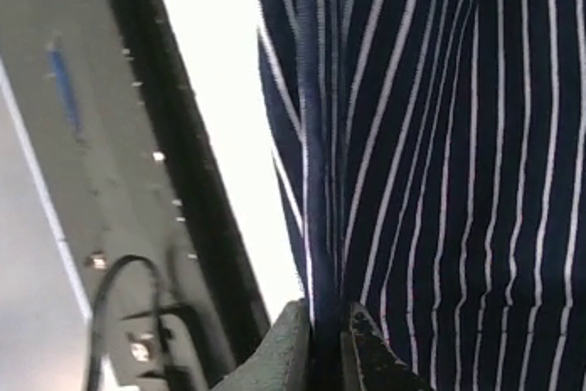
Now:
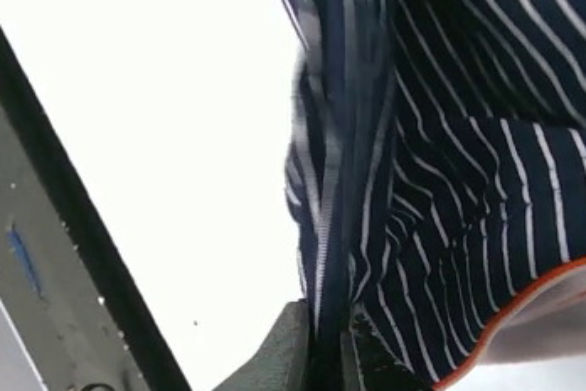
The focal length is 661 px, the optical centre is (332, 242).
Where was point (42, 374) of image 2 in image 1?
[64, 231]
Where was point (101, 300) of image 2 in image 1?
[159, 157]
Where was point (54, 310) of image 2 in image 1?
[93, 159]
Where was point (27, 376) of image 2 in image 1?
[44, 229]
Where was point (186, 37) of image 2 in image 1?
out of view
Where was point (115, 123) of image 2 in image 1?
out of view
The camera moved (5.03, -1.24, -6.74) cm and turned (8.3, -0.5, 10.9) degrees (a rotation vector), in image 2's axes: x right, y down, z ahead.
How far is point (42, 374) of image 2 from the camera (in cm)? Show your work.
In image 1: (64, 231)
Lens distortion: small
With the camera's turn undone = (64, 231) rotated by (-8.3, 0.5, -10.9) degrees = (79, 378)
Disparity in x = 79 - 42 = 37 px
Pixels from centre = 79 - 332 = -253 px
Depth = (focal length × move right - pixels from centre × move ahead) / disparity = (661 × 5.03 - (-253) × (-6.74)) / 37 = (3324.83 - 1705.22) / 37 = 1619.61 / 37 = 43.8 cm
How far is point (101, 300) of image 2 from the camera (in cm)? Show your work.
In image 1: (159, 157)
Lens distortion: small
With the camera's turn undone = (159, 157) rotated by (-8.3, 0.5, -10.9) degrees = (162, 286)
Disparity in x = 162 - 101 = 61 px
Pixels from centre = 162 - 332 = -170 px
Depth = (focal length × move right - pixels from centre × move ahead) / disparity = (661 × 5.03 - (-170) × (-6.74)) / 61 = (3324.83 - 1145.8) / 61 = 2179.03 / 61 = 35.7 cm
